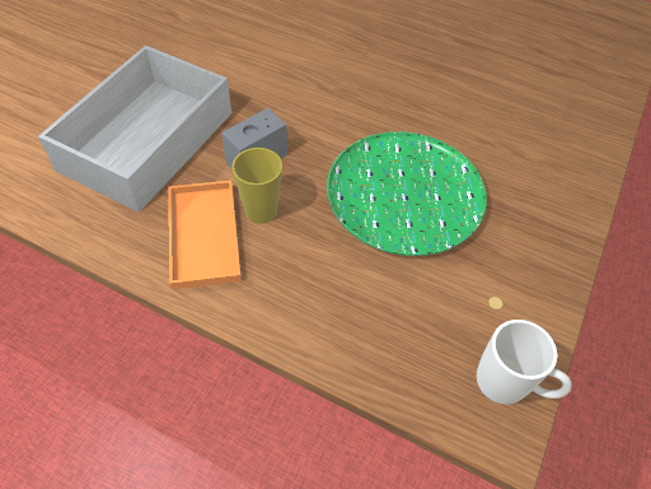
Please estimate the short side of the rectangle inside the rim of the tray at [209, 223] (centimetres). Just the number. 9
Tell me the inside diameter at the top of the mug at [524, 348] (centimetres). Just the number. 7
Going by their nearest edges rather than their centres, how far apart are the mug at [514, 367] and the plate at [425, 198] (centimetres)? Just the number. 16
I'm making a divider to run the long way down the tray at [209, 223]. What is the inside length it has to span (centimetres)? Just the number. 17
